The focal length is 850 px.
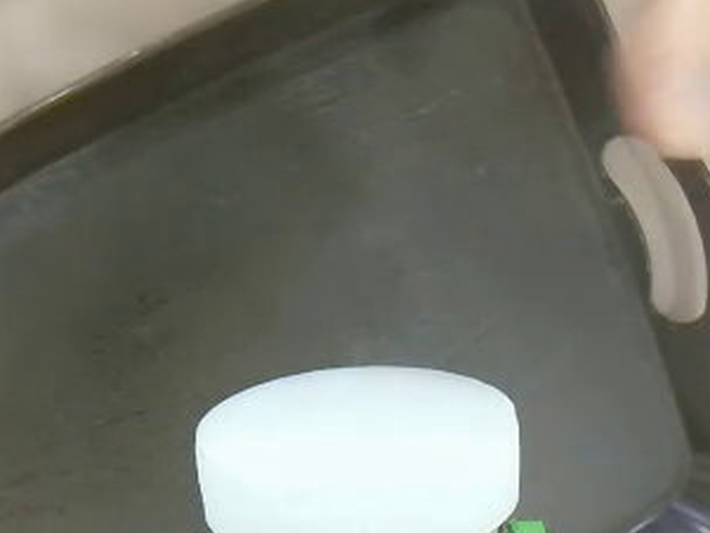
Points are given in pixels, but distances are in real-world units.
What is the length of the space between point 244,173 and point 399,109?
0.204ft

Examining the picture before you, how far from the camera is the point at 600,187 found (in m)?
0.336

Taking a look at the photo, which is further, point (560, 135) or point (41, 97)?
point (560, 135)

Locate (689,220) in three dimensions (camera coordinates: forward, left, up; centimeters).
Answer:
(32.7, -13.5, 2.1)

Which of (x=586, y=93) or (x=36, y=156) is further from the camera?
(x=586, y=93)

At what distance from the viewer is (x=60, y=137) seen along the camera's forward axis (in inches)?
11.02

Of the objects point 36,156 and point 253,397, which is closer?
point 253,397

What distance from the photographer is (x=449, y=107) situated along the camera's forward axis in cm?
31.9

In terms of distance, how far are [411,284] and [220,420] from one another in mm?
193

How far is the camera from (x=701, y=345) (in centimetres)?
34.0

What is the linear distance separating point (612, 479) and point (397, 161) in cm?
16.8

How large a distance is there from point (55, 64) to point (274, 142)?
84 millimetres

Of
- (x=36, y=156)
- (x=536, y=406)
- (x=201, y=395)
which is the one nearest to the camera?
(x=36, y=156)

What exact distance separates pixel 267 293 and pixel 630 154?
152 mm

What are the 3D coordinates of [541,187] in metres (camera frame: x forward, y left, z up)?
(0.331, -0.073, 0.032)

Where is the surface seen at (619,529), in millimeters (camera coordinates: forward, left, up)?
(359, -120, -116)

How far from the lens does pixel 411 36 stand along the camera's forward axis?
31.2cm

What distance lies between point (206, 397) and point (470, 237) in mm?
117

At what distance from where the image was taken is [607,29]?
0.305 meters

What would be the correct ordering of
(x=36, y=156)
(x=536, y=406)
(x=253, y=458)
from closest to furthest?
(x=253, y=458) → (x=36, y=156) → (x=536, y=406)

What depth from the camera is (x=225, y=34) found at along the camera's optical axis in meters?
0.284

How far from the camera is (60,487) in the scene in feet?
0.982

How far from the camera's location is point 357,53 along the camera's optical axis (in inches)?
12.13
